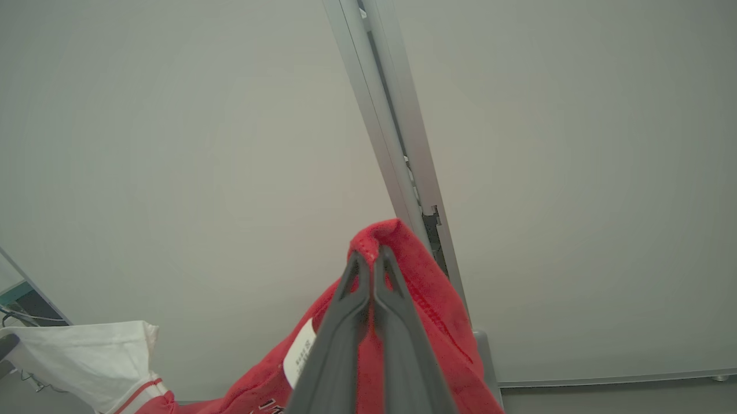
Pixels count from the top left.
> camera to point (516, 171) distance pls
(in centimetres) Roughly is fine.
29 centimeters
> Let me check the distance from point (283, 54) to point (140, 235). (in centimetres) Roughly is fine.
41 centimeters
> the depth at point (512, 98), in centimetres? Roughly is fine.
26 centimeters
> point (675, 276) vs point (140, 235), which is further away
point (140, 235)
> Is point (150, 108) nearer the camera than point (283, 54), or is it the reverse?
point (283, 54)
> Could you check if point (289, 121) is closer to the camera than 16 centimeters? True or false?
false
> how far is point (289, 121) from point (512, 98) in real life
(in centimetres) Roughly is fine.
22 centimeters
